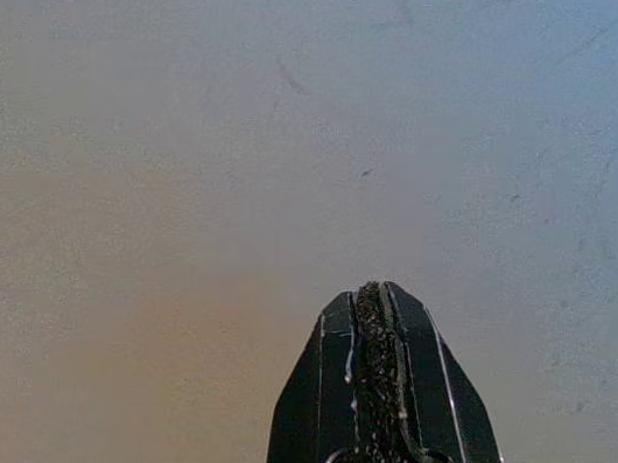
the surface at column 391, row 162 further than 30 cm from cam No
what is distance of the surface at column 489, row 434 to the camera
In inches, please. Approximately 2.6 in
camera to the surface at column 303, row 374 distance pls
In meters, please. Approximately 0.079 m
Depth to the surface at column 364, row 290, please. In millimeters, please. Approximately 99 mm
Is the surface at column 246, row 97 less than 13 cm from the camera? No
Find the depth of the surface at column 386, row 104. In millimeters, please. Approximately 185 mm
